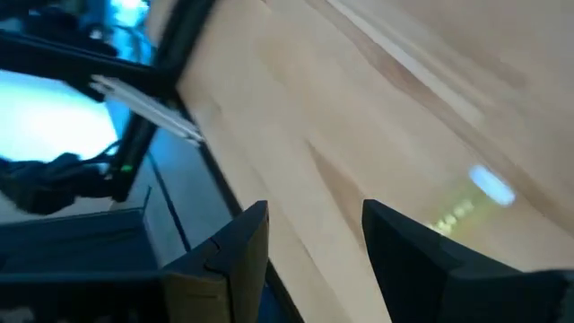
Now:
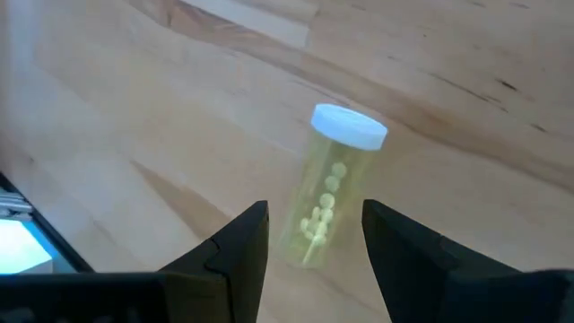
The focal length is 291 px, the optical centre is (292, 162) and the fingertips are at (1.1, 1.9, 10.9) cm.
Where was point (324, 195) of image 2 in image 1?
[449, 215]
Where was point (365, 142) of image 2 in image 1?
[498, 197]
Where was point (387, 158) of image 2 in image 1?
[509, 213]
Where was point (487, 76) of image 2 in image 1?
out of view
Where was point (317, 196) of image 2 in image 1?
[444, 213]
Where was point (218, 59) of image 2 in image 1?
[409, 107]
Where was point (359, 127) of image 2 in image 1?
[497, 188]
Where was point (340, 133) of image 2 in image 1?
[483, 187]
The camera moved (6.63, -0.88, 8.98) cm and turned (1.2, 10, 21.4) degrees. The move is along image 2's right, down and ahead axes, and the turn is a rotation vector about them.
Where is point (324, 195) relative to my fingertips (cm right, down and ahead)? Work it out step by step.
Same point in image 1: (449, 215)
Lens distortion: small
With the camera's turn undone = (449, 215) rotated by (-1.2, -10, -21.4) degrees = (398, 169)
Parallax in x = 398 - 324 = 74 px
Pixels from centre = 398 - 292 = 106 px
Depth = (focal length * move right - pixels from centre * move ahead) / parallax = (291 * 6.63 - 106 * 8.98) / 74 = (1929.33 - 951.88) / 74 = 977.45 / 74 = 13.2 cm
Right of the camera = (x - centre x) * depth / focal length = (324 - 292) * 13.2 / 291 = 1.5 cm
Down from the camera = (y - centre y) * depth / focal length = (195 - 162) * 13.2 / 291 = 1.5 cm
Offset = (right, down, depth) - fingertips = (1.5, 1.5, 13.2) - (1.1, 1.9, 10.9) = (0.4, -0.4, 2.3) cm
Would the fingertips close on that exact spot? no
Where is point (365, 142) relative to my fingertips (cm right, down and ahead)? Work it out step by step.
Same point in image 1: (498, 197)
Lens distortion: small
With the camera's turn undone = (498, 197) rotated by (-1.2, -10, -21.4) degrees = (430, 138)
Parallax in x = 430 - 365 = 65 px
Pixels from centre = 430 - 292 = 138 px
Depth = (focal length * move right - pixels from centre * move ahead) / parallax = (291 * 6.63 - 138 * 8.98) / 65 = (1929.33 - 1239.24) / 65 = 690.09 / 65 = 10.6 cm
Right of the camera = (x - centre x) * depth / focal length = (365 - 292) * 10.6 / 291 = 2.7 cm
Down from the camera = (y - centre y) * depth / focal length = (142 - 162) * 10.6 / 291 = -0.7 cm
Offset = (right, down, depth) - fingertips = (2.7, -0.7, 10.6) - (1.1, 1.9, 10.9) = (1.6, -2.6, -0.3) cm
Would the fingertips close on that exact spot? no
